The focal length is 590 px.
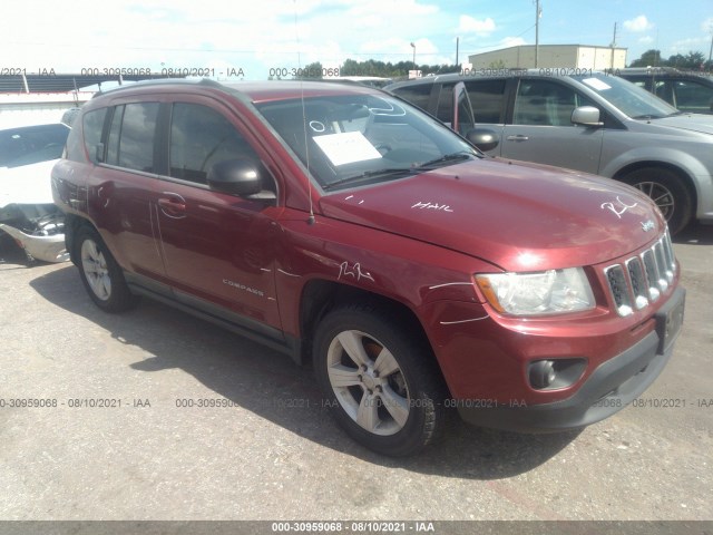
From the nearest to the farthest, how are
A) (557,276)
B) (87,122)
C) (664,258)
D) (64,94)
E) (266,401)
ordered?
(557,276), (664,258), (266,401), (87,122), (64,94)

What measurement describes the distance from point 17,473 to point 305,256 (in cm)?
185

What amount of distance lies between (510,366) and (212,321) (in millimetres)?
2108

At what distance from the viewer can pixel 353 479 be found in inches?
110

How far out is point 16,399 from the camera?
373 centimetres

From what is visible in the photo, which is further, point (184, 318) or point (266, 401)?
point (184, 318)

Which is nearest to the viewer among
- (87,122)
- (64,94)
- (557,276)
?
(557,276)

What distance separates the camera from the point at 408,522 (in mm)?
2514

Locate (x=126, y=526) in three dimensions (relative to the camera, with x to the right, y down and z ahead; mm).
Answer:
(-1007, 1134, 2586)

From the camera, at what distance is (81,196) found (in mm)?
4660

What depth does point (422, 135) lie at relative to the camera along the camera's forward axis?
3902 mm

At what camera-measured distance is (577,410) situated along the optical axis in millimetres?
2432

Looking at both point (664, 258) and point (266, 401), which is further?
point (266, 401)

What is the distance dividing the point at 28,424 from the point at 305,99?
2.53 metres

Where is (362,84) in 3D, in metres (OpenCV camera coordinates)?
(0.05, -1.39, 4.49)

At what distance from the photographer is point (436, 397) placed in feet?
8.61

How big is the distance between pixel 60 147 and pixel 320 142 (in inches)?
215

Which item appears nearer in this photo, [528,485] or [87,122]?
[528,485]

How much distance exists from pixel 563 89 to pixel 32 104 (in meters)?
23.2

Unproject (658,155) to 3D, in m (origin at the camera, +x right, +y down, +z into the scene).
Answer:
(3.08, -1.14, 6.02)

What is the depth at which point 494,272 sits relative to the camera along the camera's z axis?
234 centimetres

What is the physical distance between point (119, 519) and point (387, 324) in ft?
4.83

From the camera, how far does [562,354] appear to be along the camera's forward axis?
2328 mm
